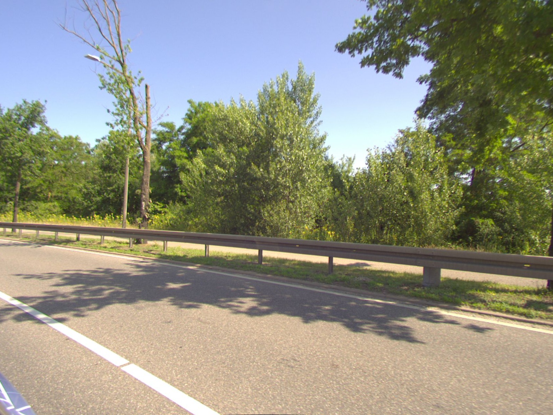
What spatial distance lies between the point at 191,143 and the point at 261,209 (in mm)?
15098

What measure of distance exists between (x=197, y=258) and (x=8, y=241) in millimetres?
12579

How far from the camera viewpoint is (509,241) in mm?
13191

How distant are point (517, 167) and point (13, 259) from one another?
16574 millimetres

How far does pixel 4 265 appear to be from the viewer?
29.8ft

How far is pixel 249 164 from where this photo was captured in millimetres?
16763

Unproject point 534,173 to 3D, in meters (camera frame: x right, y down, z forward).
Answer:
(10.37, -1.31, 14.10)

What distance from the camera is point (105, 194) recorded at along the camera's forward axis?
35.4 metres

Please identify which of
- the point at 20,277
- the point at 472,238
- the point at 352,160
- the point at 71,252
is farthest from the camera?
the point at 352,160

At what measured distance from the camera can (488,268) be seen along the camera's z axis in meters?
5.15

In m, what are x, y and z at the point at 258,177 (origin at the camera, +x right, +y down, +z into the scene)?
(-0.78, -1.21, 14.48)

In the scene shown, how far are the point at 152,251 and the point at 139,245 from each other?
221 centimetres

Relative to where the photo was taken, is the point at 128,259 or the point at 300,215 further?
the point at 300,215

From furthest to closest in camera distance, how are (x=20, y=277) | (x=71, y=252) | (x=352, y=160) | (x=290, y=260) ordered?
(x=352, y=160)
(x=71, y=252)
(x=290, y=260)
(x=20, y=277)

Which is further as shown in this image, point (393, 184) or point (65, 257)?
point (393, 184)

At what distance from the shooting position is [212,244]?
901 cm

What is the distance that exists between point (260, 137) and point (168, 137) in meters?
15.3

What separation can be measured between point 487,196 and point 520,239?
15.5 ft

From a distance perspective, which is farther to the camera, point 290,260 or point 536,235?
point 536,235

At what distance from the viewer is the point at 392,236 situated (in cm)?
1356

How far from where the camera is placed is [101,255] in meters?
10.9

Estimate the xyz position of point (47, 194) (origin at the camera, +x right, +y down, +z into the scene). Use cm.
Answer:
(-2747, -150, 4069)

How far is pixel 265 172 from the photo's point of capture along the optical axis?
1490 cm
